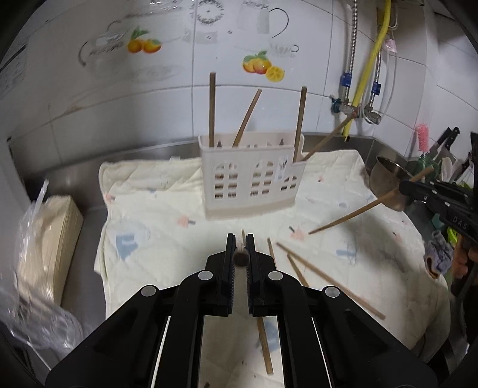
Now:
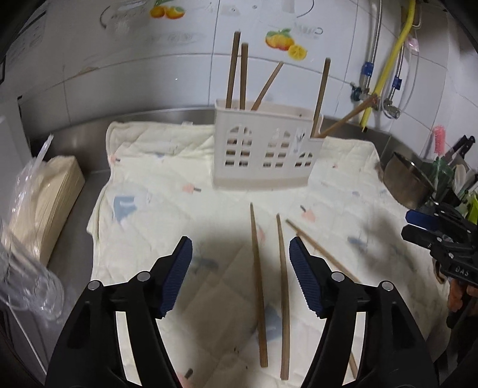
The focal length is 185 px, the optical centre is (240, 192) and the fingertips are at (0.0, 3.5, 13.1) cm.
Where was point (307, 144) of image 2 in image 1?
[290, 169]
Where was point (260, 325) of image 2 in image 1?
[262, 339]
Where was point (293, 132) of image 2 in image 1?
[275, 161]
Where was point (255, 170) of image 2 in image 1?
[244, 199]
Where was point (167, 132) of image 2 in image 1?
[157, 168]
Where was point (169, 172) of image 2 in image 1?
[163, 207]
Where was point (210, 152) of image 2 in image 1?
[200, 183]
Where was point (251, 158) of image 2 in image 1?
[238, 189]
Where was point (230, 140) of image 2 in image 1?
[217, 175]
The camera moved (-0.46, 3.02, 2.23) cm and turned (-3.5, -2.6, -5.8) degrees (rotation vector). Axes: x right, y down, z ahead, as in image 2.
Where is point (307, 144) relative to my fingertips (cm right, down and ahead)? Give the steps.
In image 1: (290, 169)
Lens distortion: too large to triangulate
Depth ≈ 28.8 cm
Right of the camera ≈ 11.2 cm
Down from the camera ≈ -8.1 cm
From the fingertips = (right, down, depth) − fingertips = (11.2, -8.1, 28.8) − (0.0, 3.5, 13.1) = (11.2, -11.6, 15.7) cm
Between the fingers? no
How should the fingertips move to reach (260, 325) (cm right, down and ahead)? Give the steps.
In image 1: (262, 339)
Lens distortion: too large to triangulate
Depth ≈ 16.1 cm
Right of the camera ≈ 2.1 cm
Down from the camera ≈ 14.4 cm
From the fingertips = (right, down, depth) − fingertips = (2.1, 14.4, 16.1) − (0.0, 3.5, 13.1) = (2.1, 10.9, 3.0) cm
Between the fingers? no
